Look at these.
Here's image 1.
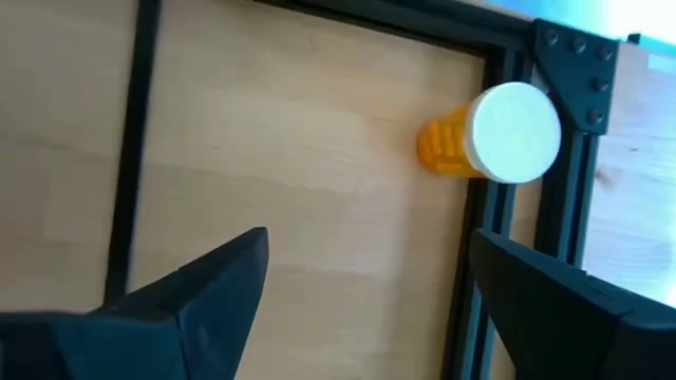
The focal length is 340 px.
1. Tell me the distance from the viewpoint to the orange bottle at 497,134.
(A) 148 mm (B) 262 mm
A
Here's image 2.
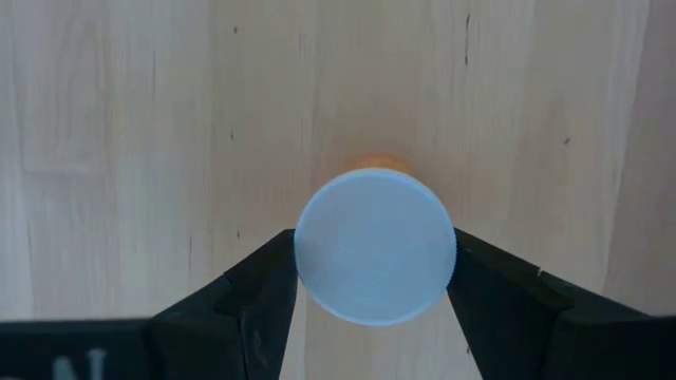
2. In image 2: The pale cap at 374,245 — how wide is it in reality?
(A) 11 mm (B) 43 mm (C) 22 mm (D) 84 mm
B
